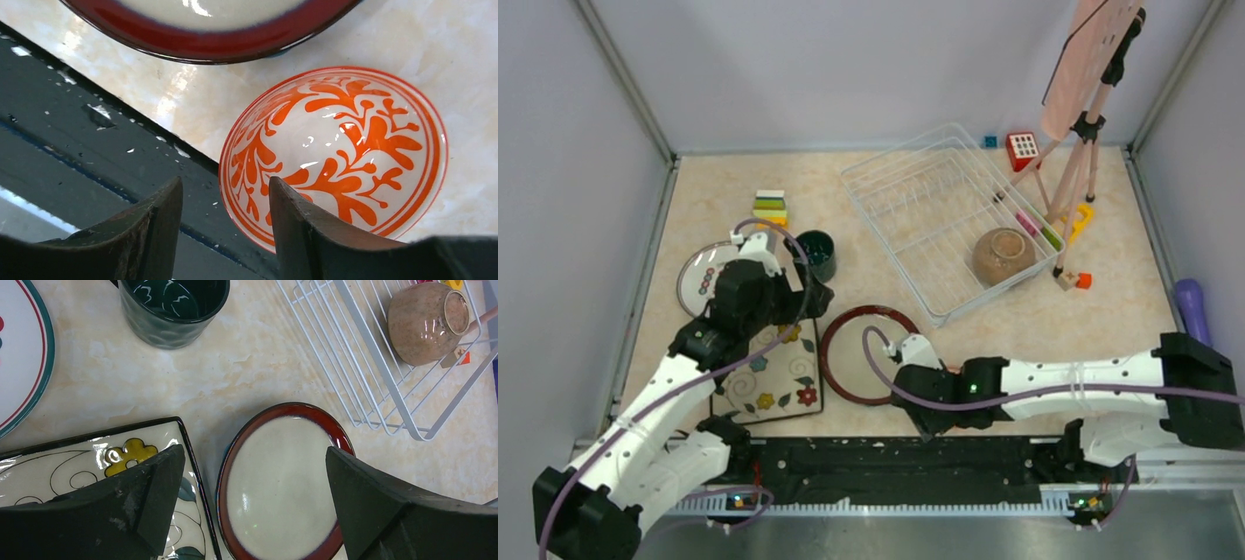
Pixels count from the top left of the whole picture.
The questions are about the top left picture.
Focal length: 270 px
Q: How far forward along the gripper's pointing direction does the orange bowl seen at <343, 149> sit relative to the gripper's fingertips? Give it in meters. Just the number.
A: 0.024
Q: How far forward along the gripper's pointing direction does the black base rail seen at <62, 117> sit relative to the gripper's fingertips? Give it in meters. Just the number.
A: 0.060
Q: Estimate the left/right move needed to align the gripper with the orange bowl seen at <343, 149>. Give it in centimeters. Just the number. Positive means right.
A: 7.2
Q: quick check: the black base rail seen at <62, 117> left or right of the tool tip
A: left
